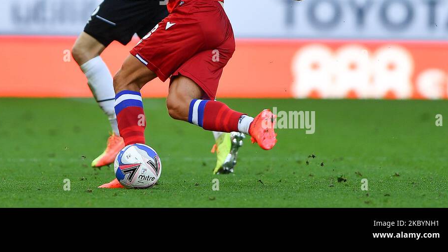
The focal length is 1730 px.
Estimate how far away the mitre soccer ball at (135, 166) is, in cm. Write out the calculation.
Edges: (113, 166), (161, 166)
True size ≈ 26.8 cm
Apparent size = 161 - 113 = 48 px
Distance = focal length * true size / apparent size = 1730 * 26.8 / 48 = 965.9 cm
